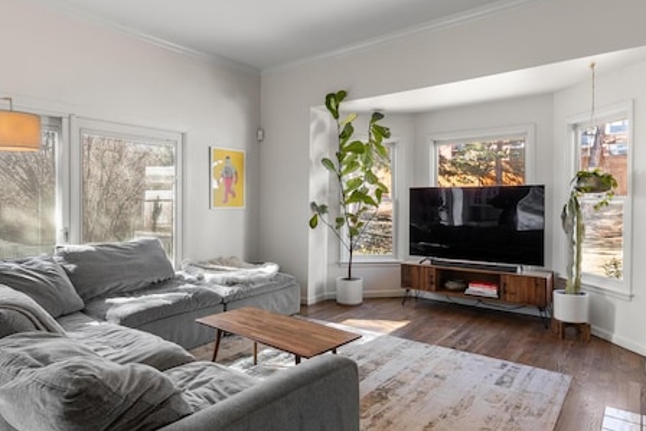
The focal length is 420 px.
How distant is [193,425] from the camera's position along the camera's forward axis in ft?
3.30

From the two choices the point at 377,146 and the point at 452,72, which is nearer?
the point at 452,72

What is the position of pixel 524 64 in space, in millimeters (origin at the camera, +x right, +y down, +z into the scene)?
(1629, -1239, 3500)

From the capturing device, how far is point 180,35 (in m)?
3.98

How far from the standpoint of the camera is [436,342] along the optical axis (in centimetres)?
366

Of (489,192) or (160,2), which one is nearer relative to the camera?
(160,2)

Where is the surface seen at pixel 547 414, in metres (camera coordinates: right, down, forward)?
(1.25, 1.11, 2.48)

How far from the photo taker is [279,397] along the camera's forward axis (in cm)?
118

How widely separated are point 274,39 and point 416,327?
10.3 ft

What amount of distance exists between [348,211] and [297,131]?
1.16 meters

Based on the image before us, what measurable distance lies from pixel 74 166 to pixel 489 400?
358 centimetres

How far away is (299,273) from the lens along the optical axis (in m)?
4.92

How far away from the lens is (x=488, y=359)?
3287 millimetres

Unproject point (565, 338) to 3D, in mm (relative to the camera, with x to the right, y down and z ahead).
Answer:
(2099, 1058, 3831)

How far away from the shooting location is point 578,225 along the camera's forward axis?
12.3ft

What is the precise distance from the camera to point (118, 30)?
3694 millimetres

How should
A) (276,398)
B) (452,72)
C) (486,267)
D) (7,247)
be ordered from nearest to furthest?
(276,398), (7,247), (452,72), (486,267)

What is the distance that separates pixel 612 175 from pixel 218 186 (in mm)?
3798

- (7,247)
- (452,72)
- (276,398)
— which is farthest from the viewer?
(452,72)

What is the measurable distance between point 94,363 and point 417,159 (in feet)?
15.5

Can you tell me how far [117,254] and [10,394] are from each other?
2557mm

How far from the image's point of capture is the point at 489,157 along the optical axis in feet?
16.0

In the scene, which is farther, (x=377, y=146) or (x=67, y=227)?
(x=377, y=146)
